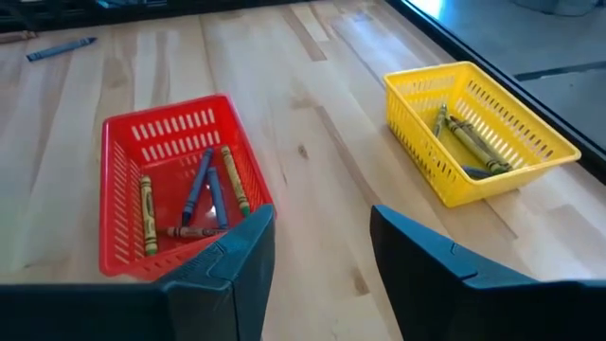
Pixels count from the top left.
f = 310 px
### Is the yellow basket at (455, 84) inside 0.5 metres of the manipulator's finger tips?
Yep.

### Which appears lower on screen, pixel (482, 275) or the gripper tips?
Pixel (482, 275).

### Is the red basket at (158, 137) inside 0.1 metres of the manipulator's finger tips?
Nope.

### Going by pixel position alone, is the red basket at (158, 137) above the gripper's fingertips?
Yep.

